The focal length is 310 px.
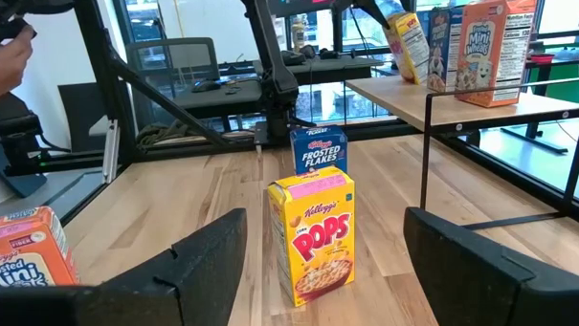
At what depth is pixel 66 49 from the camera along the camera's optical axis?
3056mm

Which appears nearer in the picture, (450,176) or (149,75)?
(450,176)

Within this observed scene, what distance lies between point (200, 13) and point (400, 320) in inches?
133.50

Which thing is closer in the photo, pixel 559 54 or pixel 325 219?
pixel 325 219

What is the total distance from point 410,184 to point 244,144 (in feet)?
1.339

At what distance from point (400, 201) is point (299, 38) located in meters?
1.199

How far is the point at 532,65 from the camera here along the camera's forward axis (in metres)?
2.343

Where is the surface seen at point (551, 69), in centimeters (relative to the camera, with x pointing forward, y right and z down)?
(249.3, 218.2, -78.1)

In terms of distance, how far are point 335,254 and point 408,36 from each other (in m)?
0.444

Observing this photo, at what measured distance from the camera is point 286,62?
1239 mm

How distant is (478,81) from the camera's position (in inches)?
15.21

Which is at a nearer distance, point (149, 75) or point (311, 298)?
point (311, 298)

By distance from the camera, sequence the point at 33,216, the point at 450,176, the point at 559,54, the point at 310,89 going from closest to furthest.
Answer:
the point at 33,216 → the point at 450,176 → the point at 310,89 → the point at 559,54

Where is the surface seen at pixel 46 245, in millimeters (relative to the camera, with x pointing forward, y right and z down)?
(266, -206, 70)

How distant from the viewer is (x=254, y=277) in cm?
35.2

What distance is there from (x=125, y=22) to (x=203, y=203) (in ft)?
11.762

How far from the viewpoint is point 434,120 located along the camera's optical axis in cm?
35.3

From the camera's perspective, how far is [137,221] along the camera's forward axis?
495 mm

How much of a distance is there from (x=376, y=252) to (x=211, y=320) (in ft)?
1.079

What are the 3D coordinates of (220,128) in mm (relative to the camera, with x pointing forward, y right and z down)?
(1123, -246, -123)

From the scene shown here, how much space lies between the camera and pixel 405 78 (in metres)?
0.634

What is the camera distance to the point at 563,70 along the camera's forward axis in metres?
2.516

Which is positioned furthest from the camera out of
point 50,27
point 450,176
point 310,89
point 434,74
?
point 50,27
